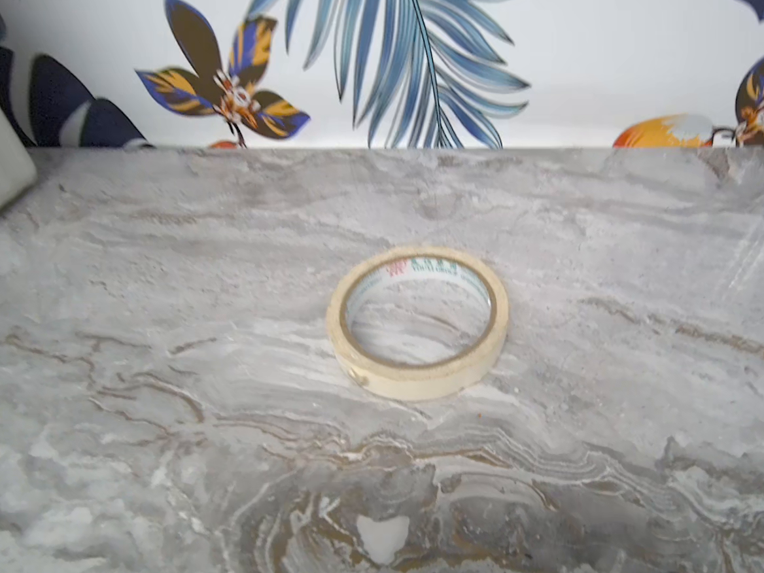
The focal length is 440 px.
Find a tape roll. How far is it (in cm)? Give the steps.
Position in the image: (399, 381)
Opposite edges: (326, 323), (508, 323)
Apparent size = 508 - 326 = 182 px
Actual size ≈ 9.4 cm
Distance = focal length * actual size / apparent size = 440 * 9.4 / 182 = 22.7 cm
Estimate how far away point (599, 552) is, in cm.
17.1
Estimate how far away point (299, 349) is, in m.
0.238
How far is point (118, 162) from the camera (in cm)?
37.2
